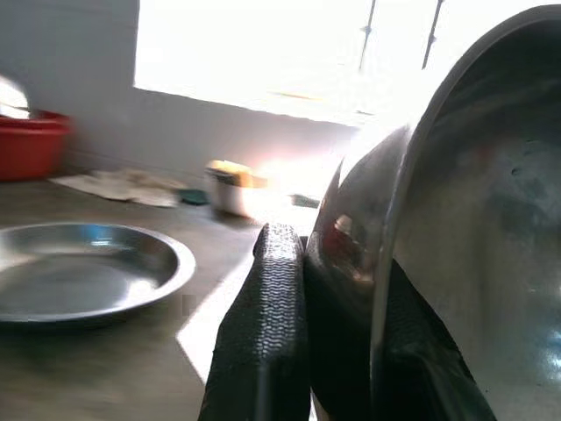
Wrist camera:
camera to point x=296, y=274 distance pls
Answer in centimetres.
7.0 centimetres
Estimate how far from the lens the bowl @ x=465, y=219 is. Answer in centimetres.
14.4 centimetres
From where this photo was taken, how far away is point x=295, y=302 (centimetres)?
6.3 centimetres
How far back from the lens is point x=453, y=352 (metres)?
0.060 metres
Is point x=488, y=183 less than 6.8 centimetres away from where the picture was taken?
no
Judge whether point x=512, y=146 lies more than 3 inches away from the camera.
yes
